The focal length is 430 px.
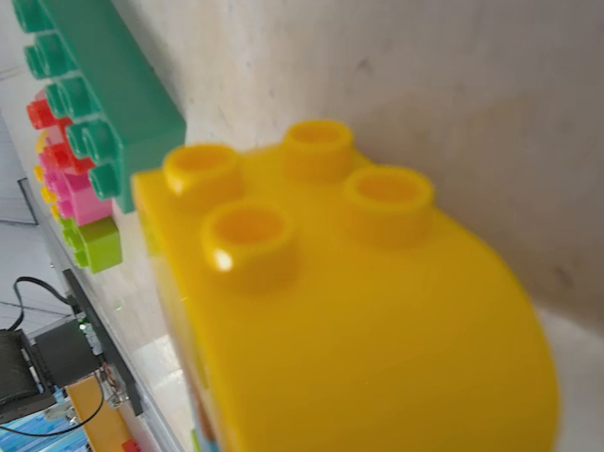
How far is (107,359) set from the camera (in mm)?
471

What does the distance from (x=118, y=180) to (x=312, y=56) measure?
8.3 cm

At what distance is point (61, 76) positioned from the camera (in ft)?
0.440

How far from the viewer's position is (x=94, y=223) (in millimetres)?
231

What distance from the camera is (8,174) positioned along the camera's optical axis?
2.053 ft

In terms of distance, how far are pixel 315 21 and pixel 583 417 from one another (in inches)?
2.43

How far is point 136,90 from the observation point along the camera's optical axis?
0.123 metres

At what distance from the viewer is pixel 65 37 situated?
125 millimetres

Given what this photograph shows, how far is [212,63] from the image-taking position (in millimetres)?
98

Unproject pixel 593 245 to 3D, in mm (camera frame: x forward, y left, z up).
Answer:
(46, -30, -2)

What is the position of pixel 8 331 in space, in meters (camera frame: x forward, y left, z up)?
(0.457, 0.330, -0.111)

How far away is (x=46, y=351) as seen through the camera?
0.460 metres

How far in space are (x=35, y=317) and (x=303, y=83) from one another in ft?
2.602

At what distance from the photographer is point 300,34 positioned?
0.072m

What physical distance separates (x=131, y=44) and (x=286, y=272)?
0.104 metres

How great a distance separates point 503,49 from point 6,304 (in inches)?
34.30

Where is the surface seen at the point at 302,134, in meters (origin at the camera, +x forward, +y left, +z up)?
(0.070, 0.000, 0.013)

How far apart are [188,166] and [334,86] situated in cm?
2.5
